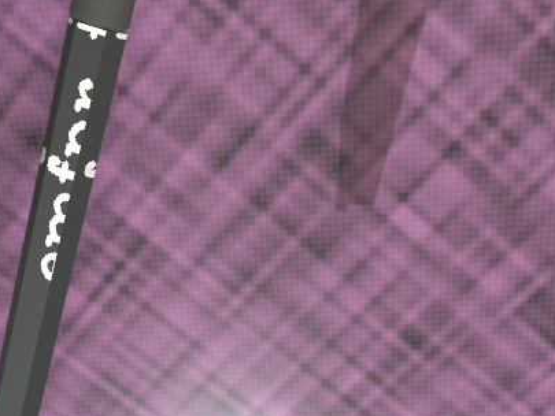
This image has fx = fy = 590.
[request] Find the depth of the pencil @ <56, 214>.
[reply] 11 cm
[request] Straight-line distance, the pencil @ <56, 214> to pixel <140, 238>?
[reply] 2 cm
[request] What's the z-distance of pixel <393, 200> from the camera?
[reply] 12 cm
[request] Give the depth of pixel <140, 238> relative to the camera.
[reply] 12 cm
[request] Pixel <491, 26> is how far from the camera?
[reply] 11 cm
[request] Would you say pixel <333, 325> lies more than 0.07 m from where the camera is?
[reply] yes
